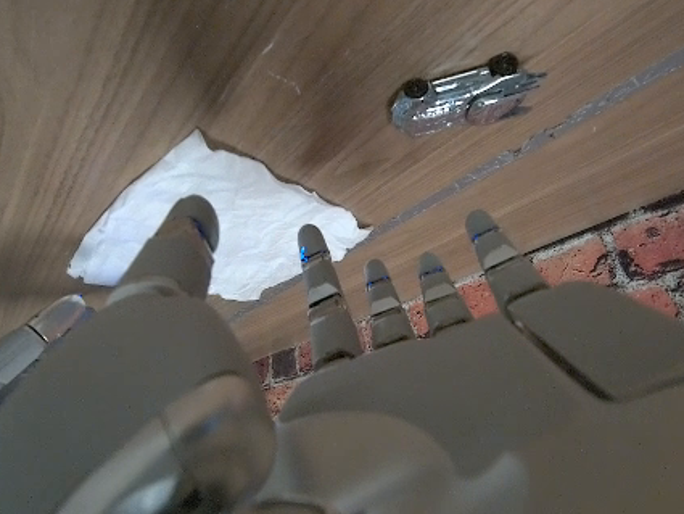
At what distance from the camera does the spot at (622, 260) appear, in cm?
42.7 centimeters
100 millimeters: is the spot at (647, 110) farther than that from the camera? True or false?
true
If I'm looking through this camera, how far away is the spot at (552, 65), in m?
0.196 meters
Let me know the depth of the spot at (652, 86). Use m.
0.228 meters
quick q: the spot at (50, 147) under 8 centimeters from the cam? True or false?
false
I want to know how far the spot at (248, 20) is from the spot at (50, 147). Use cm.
11.9 centimeters
